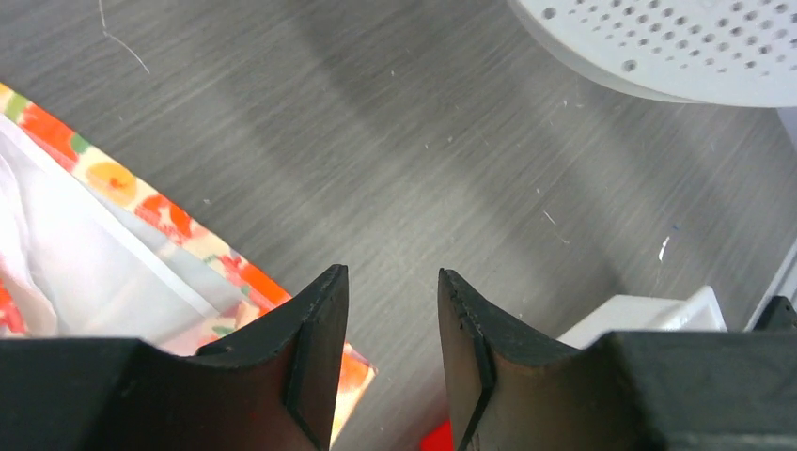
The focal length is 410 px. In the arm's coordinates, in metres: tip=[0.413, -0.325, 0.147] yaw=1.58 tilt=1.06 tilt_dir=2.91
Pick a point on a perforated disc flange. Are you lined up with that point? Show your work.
Perforated disc flange: at (676, 51)
Going straight down, the gripper lands at: (320, 280)
Gap right in the image: about 0.066 m
Gap up in the image: about 0.066 m
Image right, in the arm's axes = (cos(yaw), sin(yaw)) = (cos(1.58), sin(1.58)) = (-0.009, 1.000)
Image up, in the arm's axes = (-sin(yaw), cos(yaw)) = (-1.000, -0.009)
Move = gap right * image right + gap up * image up = 0.066 * (-0.009, 1.000) + 0.066 * (-1.000, -0.009) = (-0.067, 0.065) m
Goal = tip + move = (0.413, -0.325) + (-0.067, 0.065) = (0.346, -0.260) m
Distance to move = sqrt((-0.067)^2 + 0.065^2) = 0.093 m
Lined up (within 0.02 m)? 0.093 >= 0.02, so no
